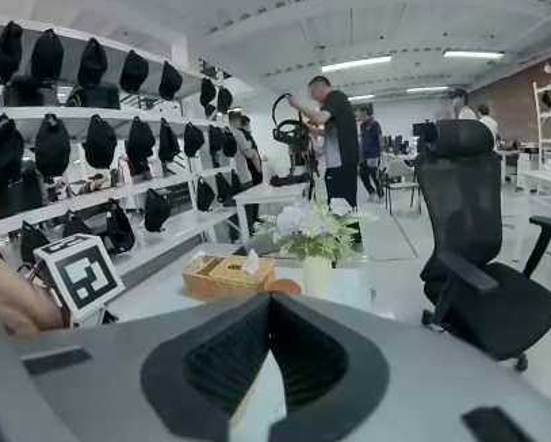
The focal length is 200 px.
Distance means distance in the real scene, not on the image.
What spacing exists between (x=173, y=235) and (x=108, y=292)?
1310mm

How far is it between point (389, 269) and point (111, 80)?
108.61 inches

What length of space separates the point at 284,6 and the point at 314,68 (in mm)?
2332

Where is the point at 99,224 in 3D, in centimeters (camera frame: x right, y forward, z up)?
(-104.3, 99.8, -4.9)

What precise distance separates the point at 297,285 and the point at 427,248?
2.08 meters

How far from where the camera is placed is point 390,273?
1.67 meters

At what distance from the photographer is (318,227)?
374 mm

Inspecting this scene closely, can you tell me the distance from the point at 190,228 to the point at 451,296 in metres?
1.60

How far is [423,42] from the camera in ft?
8.02

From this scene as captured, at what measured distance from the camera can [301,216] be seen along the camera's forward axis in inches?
16.24

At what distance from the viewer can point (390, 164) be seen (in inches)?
116.21

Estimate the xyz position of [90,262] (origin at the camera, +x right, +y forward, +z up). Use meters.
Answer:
(-0.190, 0.169, -0.048)

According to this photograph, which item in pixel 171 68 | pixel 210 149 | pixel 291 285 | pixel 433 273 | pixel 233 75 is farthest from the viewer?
pixel 233 75

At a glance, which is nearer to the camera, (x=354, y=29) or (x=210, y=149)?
(x=210, y=149)

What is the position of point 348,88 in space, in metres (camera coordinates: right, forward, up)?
(2.060, 4.785, 3.598)

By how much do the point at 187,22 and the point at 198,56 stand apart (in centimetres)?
50.1

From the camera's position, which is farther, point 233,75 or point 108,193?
point 233,75

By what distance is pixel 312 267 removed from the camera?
491mm

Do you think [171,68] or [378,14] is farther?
[378,14]

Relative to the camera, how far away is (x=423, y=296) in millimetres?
1311

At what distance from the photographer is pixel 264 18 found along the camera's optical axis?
6.085ft

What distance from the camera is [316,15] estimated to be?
5.873ft

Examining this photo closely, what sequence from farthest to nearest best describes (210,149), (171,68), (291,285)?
(210,149) → (171,68) → (291,285)
